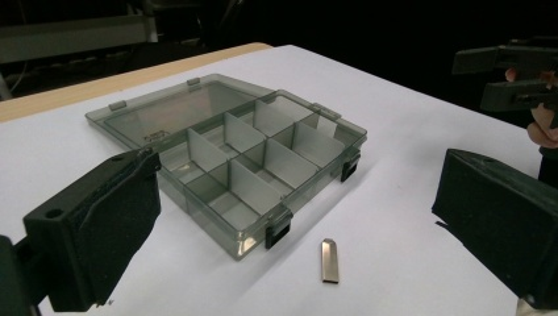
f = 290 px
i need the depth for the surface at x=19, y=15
129.5 cm
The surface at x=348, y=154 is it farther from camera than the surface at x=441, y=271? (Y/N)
Y
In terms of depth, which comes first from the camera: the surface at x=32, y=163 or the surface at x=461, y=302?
the surface at x=461, y=302
